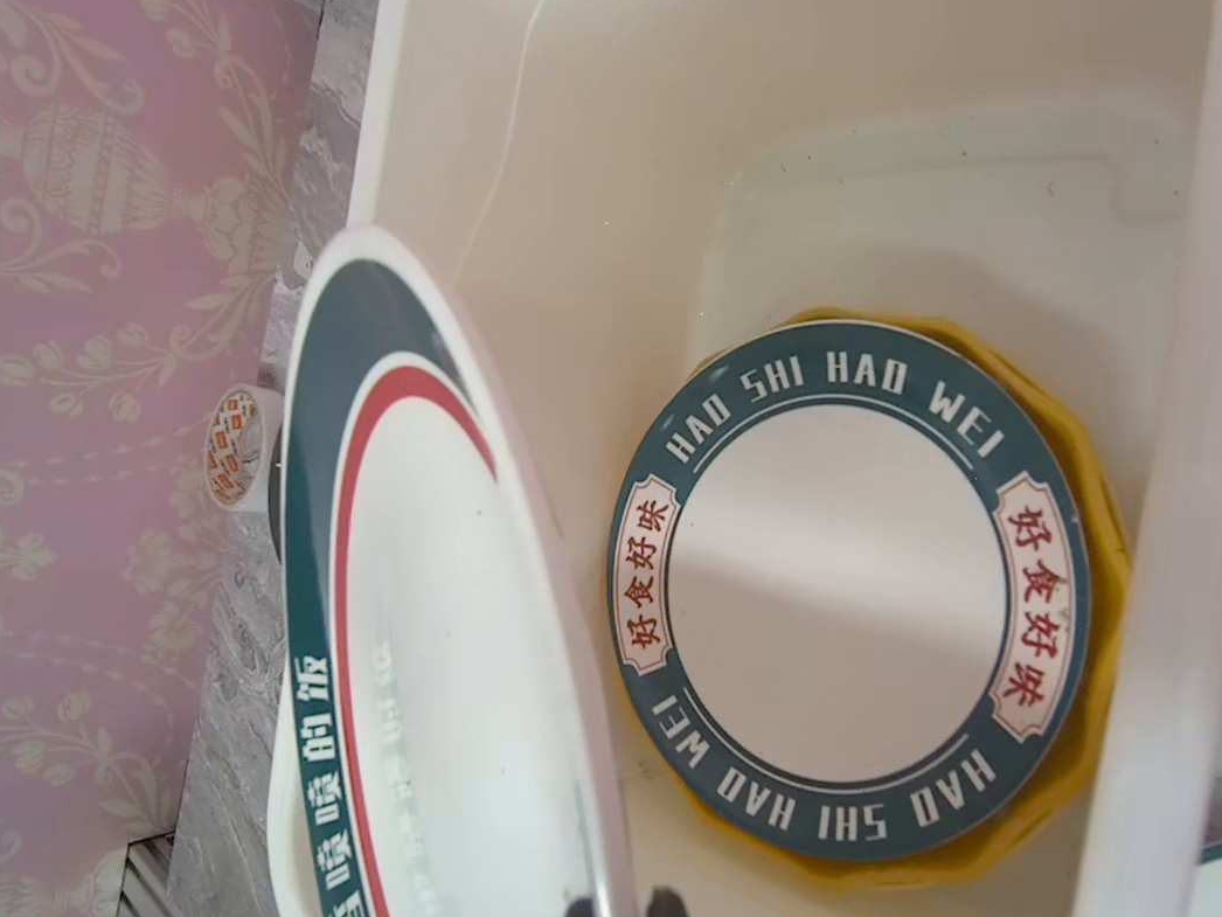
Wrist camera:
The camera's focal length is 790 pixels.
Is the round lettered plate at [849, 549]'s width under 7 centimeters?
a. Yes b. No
b. No

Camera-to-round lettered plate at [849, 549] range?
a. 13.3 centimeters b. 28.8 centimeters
b. 28.8 centimeters

